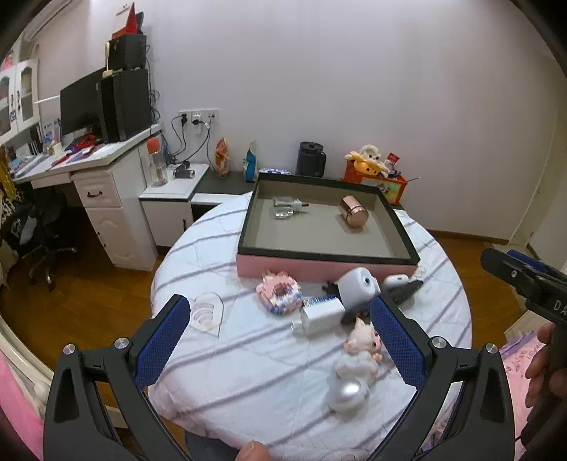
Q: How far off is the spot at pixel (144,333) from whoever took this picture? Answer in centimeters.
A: 7.0 cm
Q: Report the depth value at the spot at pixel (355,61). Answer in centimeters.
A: 86.6 cm
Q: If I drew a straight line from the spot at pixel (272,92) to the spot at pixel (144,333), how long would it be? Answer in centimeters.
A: 123.8 cm
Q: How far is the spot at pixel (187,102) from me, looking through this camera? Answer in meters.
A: 1.022 m
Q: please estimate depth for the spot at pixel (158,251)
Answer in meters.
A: 1.244 m
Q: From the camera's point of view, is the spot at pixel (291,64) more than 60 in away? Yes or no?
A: no
